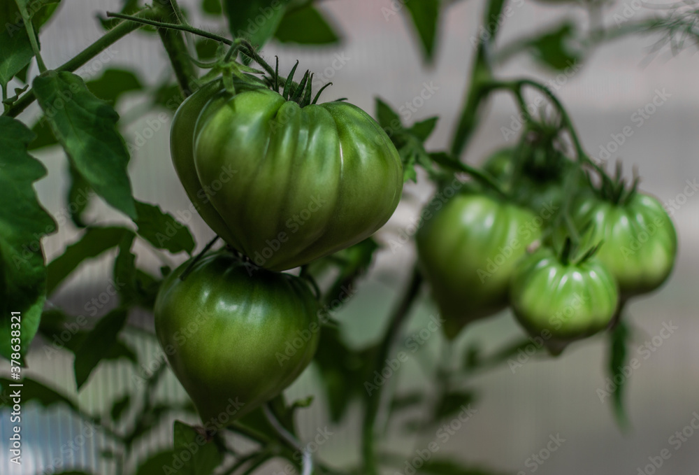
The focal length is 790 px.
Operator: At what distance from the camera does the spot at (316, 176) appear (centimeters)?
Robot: The estimated depth of the spot at (316, 176) from the camera is 32.8 centimetres.
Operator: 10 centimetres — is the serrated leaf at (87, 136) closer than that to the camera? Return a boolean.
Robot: False
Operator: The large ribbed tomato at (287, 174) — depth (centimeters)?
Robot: The large ribbed tomato at (287, 174) has a depth from the camera of 32.8 centimetres.
